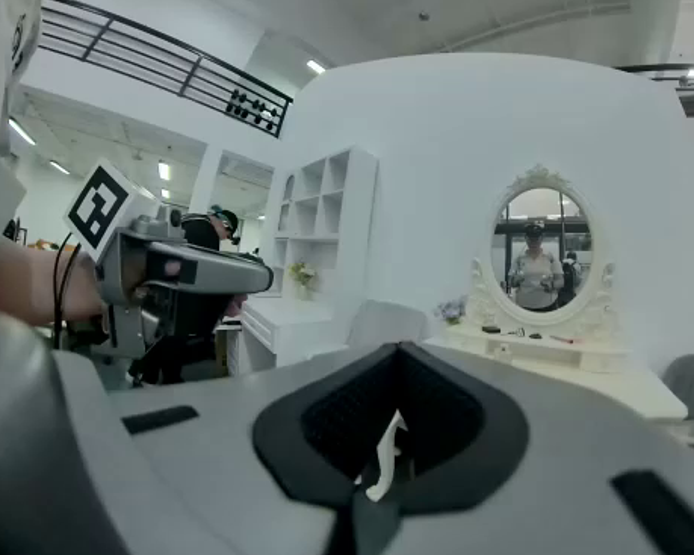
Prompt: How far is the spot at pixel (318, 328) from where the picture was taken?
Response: 1.39 metres.

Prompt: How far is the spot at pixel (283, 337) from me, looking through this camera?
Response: 1.26 metres.

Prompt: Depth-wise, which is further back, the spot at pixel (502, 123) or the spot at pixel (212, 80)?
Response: The spot at pixel (212, 80).

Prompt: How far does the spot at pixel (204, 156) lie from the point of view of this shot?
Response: 2.67 metres.

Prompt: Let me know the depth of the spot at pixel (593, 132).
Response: 0.49 metres.

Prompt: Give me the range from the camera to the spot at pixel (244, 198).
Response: 4.06 metres.

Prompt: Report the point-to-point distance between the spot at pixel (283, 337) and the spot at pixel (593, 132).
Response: 1.83 metres.

